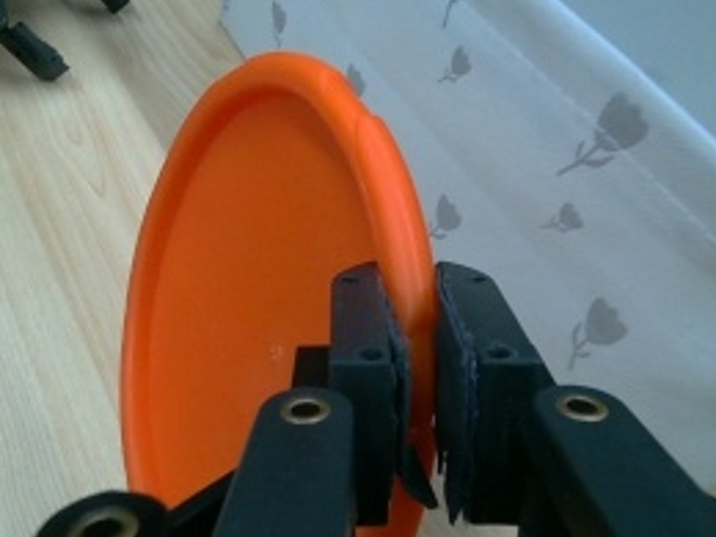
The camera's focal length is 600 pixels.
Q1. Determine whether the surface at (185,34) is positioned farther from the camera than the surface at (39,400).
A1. yes

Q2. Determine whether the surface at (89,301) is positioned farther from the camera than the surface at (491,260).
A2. yes

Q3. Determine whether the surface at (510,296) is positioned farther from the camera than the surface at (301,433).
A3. yes

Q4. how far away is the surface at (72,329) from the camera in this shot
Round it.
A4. 32 centimetres

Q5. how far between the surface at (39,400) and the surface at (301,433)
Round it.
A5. 27 centimetres

